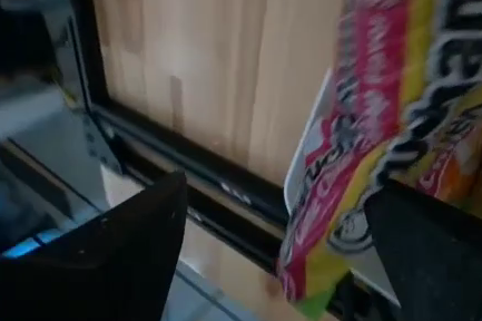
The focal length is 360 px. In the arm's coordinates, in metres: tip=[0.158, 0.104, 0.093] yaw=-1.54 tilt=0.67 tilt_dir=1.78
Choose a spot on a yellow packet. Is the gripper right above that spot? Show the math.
Yellow packet: at (337, 249)
Where the gripper would land: (298, 178)
Error right in the image: about 0.017 m
Error up in the image: about -0.017 m
Image right, in the arm's axes = (cos(yaw), sin(yaw)) = (cos(-1.54), sin(-1.54)) = (0.031, -1.000)
Image up, in the arm's axes = (-sin(yaw), cos(yaw)) = (1.000, 0.031)
Move = error right * image right + error up * image up = 0.017 * (0.031, -1.000) + (-0.017) * (1.000, 0.031) = (-0.016, -0.018) m
New position = tip + move = (0.158, 0.104) + (-0.016, -0.018) = (0.142, 0.086) m
Distance to move = sqrt((-0.016)^2 + (-0.018)^2) = 0.024 m
Lined up (within 0.02 m)? 0.024 >= 0.02, so no
